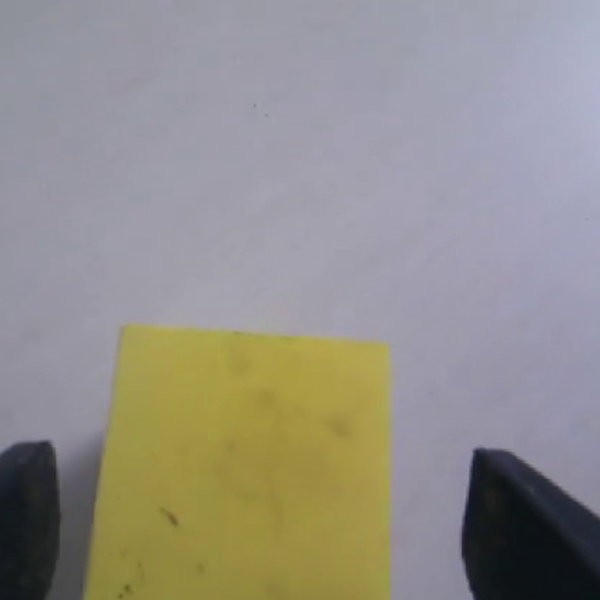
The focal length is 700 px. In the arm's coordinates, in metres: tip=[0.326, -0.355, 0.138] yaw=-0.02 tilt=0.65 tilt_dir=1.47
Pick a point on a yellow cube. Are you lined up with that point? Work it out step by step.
Yellow cube: at (244, 512)
Where the gripper would land if lowered vertically: (263, 500)
Gap right in the picture ≈ -0.004 m
Gap up in the picture ≈ -0.002 m
Picture right, in the arm's axes = (cos(yaw), sin(yaw)) = (cos(-0.02), sin(-0.02)) = (1.000, -0.020)
Picture up, in the arm's axes = (-sin(yaw), cos(yaw)) = (0.020, 1.000)
Move = gap right * picture right + gap up * picture up = -0.004 * (1.000, -0.020) + (-0.002) * (0.020, 1.000) = (-0.004, -0.002) m
Goal = tip + move = (0.326, -0.355) + (-0.004, -0.002) = (0.322, -0.357) m
Distance to move = sqrt((-0.004)^2 + (-0.002)^2) = 0.004 m
Lined up (within 0.02 m)? 0.004 < 0.02, so yes
